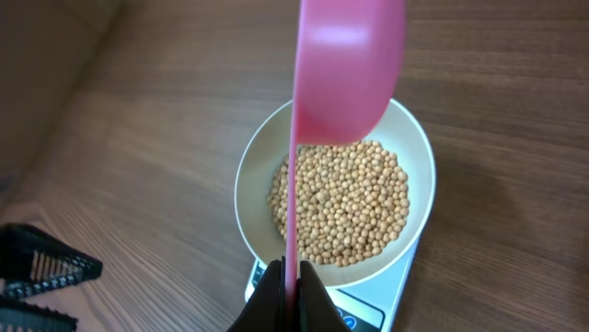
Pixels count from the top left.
How far is the scale at pixel (364,301) from the end effector fingertips? Use a full sentence.
The separation between the fingertips and the scale at pixel (364,301) measures 206 millimetres.
Which way is the pink scoop at pixel (351,29) from the fingertips, left or right, and how far? Use a full sentence.
With respect to the gripper tips, the lateral displacement of the pink scoop at pixel (351,29) is 20 millimetres to the right.
I need the distance between the fingertips and the bowl at pixel (399,133). Use a full sentence.
The bowl at pixel (399,133) is located 190 millimetres from the end effector's fingertips.
Where along the depth axis is the pink scoop at pixel (351,29), counting from the camera? Use a full sentence.
The range from the camera to the pink scoop at pixel (351,29) is 98 millimetres.
